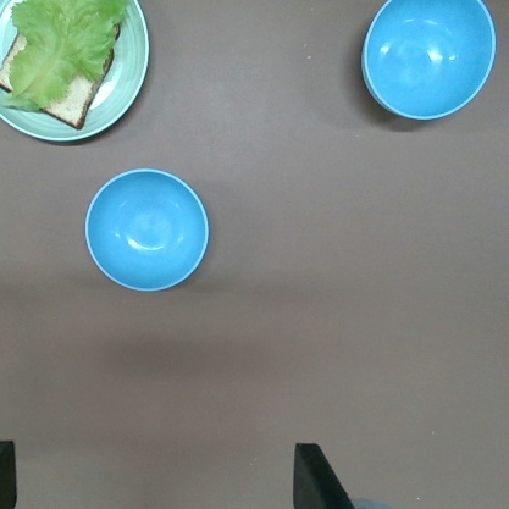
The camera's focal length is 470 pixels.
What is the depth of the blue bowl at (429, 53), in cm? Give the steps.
Real size ≈ 13.6 cm
Edge pixels: (363, 50), (494, 50)
Size in pixels = 494 − 363 = 131 px
Depth = focal length × real size / size in pixels = 470 × 13.6 / 131 = 48.8 cm
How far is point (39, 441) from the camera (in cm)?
62.7
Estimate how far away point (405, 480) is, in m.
0.627
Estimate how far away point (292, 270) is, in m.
0.577
